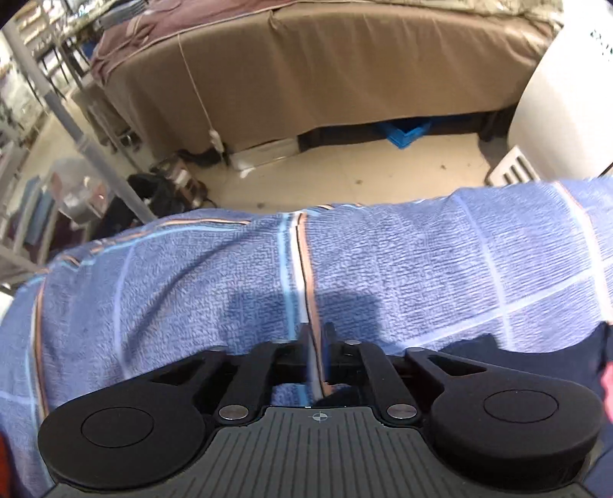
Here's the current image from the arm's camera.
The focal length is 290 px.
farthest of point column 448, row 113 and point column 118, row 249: point column 448, row 113
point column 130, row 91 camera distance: 61.7 centimeters
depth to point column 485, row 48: 55.3 centimeters
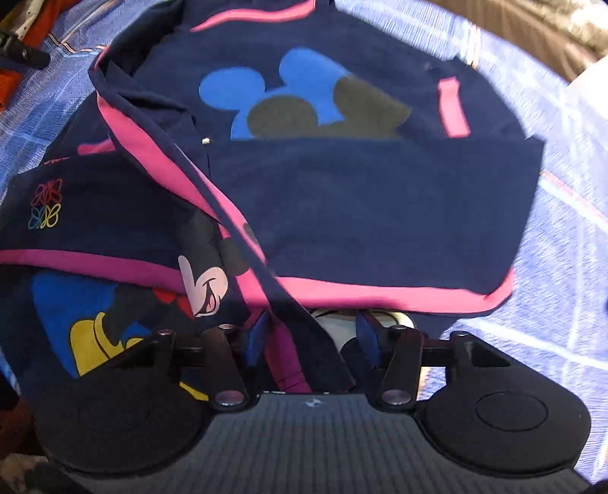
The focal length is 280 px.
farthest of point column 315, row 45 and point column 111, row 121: point column 315, row 45
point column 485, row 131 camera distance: 19.6 centimeters
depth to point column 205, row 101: 19.2 centimeters
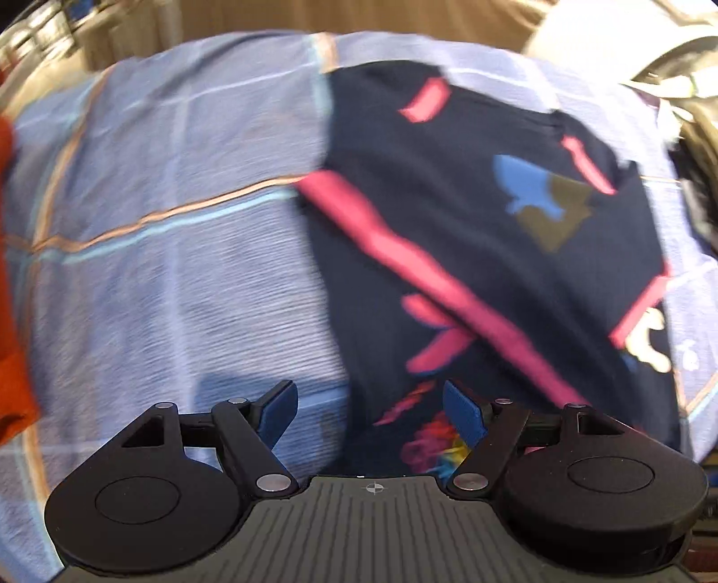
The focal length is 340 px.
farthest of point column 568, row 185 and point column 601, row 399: point column 568, row 185
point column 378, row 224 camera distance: 23.9 centimeters
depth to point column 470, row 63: 32.3 centimeters
